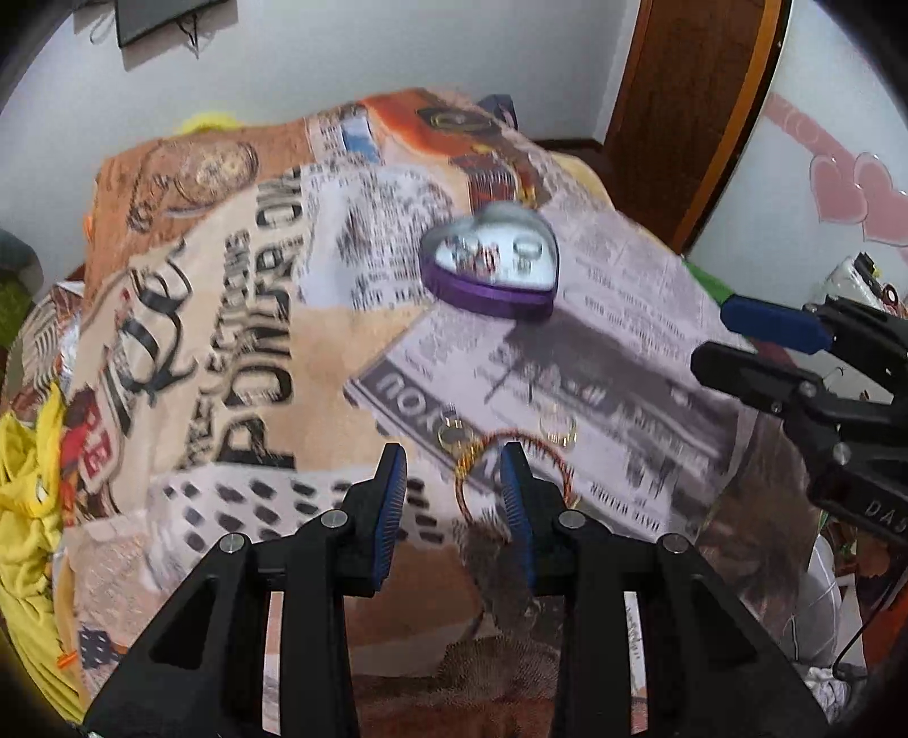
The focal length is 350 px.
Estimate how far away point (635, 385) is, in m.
0.196
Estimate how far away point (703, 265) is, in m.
1.007
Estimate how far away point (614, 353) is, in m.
0.212
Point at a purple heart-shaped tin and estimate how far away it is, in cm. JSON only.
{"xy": [492, 267], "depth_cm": 22.9}
